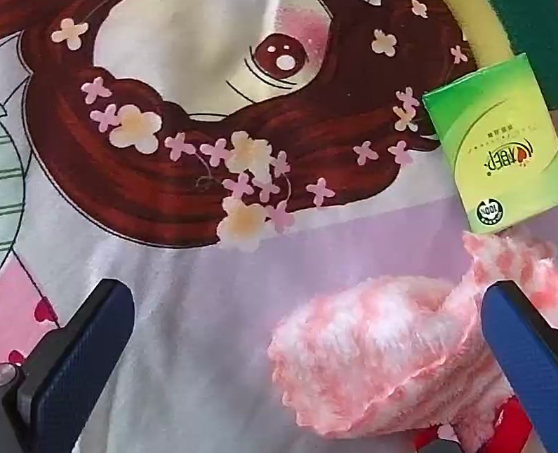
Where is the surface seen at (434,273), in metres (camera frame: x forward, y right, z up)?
(0.170, 0.063, -0.021)

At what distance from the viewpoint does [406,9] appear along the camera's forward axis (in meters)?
0.170

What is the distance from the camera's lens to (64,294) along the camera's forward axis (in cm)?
12.7

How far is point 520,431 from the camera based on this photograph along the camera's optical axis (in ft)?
0.455

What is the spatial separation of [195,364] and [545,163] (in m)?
0.149

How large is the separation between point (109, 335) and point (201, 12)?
4.47 inches

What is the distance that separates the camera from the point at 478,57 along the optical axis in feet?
0.593

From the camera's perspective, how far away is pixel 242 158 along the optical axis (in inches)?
5.77

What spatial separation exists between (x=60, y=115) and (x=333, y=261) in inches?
4.27

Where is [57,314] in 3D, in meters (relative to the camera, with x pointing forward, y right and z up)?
(0.126, -0.072, -0.031)

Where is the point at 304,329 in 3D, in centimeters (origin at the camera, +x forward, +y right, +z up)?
(13.9, 0.8, -3.4)

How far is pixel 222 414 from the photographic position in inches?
5.60

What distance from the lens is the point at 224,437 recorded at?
14.2 centimetres

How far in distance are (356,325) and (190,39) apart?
11.2cm

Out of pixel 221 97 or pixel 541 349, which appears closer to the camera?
pixel 541 349

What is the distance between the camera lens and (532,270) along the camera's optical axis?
140mm

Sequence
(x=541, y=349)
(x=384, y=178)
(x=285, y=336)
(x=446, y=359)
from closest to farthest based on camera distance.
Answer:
(x=541, y=349) → (x=446, y=359) → (x=285, y=336) → (x=384, y=178)

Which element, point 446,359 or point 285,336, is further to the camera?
point 285,336

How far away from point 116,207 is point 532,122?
155 mm

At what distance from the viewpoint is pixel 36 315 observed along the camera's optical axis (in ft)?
0.408

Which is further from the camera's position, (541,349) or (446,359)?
(446,359)

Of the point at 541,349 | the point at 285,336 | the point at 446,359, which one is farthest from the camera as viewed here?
the point at 285,336
